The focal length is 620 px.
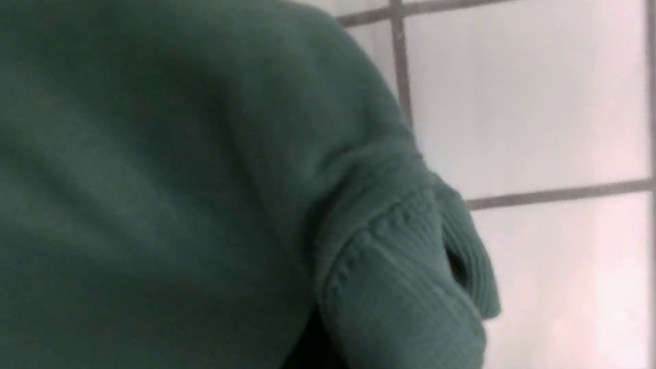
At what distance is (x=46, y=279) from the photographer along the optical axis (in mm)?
125

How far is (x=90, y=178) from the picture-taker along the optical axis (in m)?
0.12

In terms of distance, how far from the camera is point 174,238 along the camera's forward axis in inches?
4.72

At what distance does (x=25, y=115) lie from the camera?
11.5cm

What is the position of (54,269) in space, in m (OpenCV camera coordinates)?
(-0.054, 0.017, 0.124)

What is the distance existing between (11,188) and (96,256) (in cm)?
2.0

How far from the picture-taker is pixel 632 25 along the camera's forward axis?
12.0cm

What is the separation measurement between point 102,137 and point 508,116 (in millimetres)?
78

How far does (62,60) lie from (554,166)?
0.10 m

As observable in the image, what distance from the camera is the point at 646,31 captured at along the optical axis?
0.12 m

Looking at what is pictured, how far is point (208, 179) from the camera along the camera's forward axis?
116 mm

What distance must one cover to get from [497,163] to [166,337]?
0.248ft

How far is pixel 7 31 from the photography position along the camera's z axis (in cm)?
11.2

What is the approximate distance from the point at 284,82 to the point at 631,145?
71mm

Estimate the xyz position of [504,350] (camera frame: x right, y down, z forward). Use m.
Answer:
(0.037, 0.035, 0.130)

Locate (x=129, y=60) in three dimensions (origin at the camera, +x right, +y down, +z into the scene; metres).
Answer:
(-0.035, -0.022, 0.111)

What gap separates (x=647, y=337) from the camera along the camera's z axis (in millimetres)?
127

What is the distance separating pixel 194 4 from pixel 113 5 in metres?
0.01
